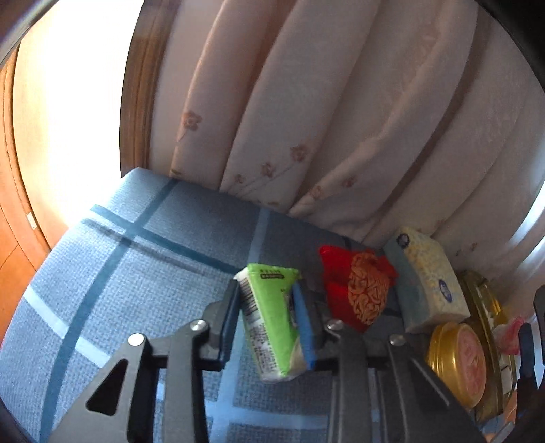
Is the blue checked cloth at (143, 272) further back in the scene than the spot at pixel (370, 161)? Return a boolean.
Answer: False
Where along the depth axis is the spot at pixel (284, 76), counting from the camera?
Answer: 13.3 cm
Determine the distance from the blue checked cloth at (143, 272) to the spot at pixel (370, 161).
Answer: 22.4 cm
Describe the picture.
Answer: A black gripper reaches for a green and white packet on a blue checked surface, with a red packet and other items nearby and a pale floral curtain behind.
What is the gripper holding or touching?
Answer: The gripper appears to be closing around a green and white packet.
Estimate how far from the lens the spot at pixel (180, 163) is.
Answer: 20.9 cm
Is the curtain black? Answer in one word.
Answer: No
